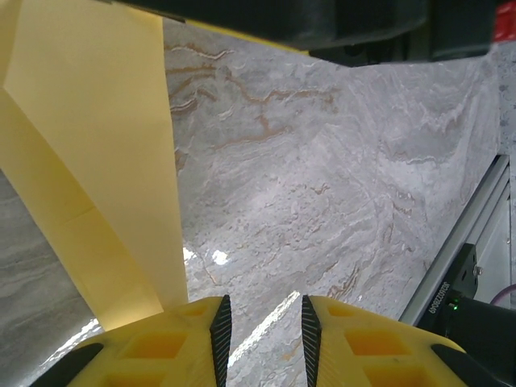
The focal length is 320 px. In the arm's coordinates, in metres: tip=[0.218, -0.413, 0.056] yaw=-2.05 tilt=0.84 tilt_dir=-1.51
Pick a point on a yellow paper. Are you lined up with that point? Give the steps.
Yellow paper: pixel (86, 143)
Spot straight below the gripper: (193, 280)
Error right in the image ~ -0.037 m
Error up in the image ~ 0.050 m
Image right, in the arm's axes = (cos(yaw), sin(yaw)) = (cos(-2.05), sin(-2.05)) = (-0.461, -0.887)
Image up, in the arm's axes = (-sin(yaw), cos(yaw)) = (0.887, -0.461)
Move = error right * image right + error up * image up = -0.037 * (-0.461, -0.887) + 0.050 * (0.887, -0.461) = (0.061, 0.010) m
New position = tip + move = (0.218, -0.413) + (0.061, 0.010) = (0.279, -0.403) m
Length of the move = sqrt(0.061**2 + 0.010**2) = 0.062 m
Lined up (within 0.02 m)? 0.062 >= 0.02, so no
